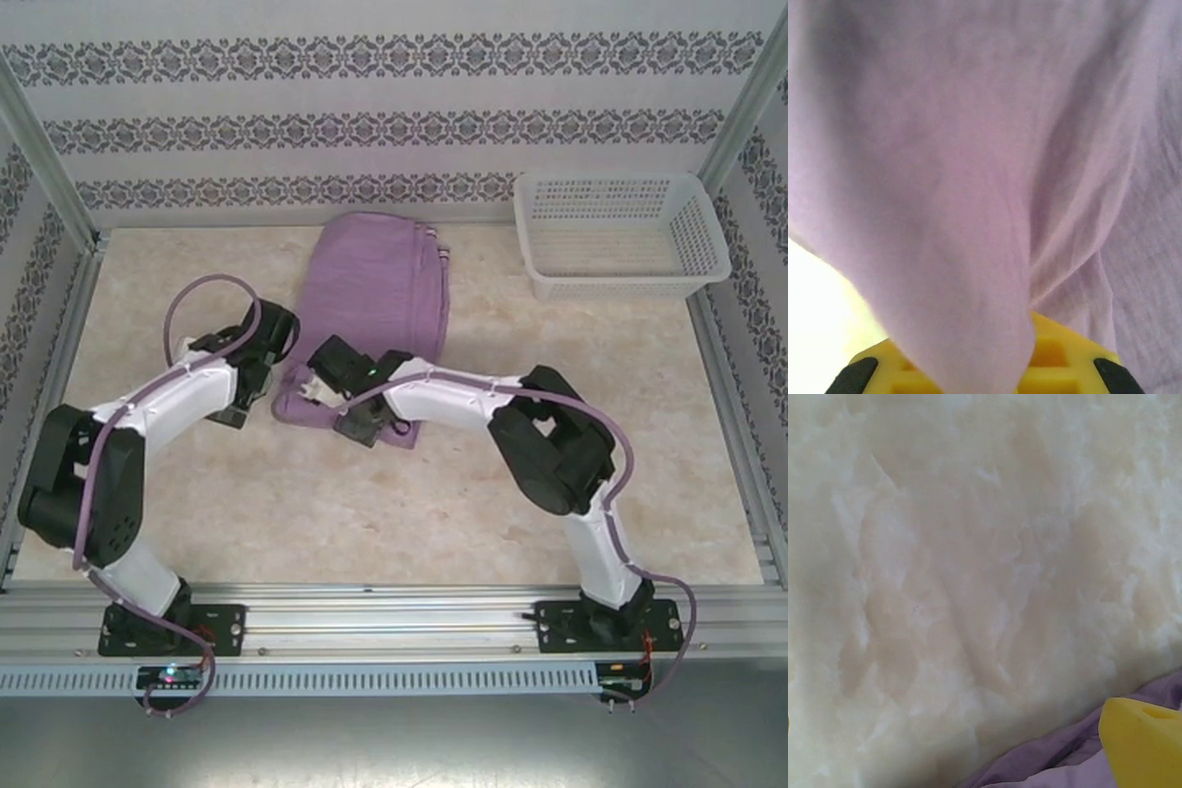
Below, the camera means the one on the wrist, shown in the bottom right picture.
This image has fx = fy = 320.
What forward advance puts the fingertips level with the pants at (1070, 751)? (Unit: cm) approximately 6.5 centimetres
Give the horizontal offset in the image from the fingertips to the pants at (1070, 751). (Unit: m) right 0.078 metres
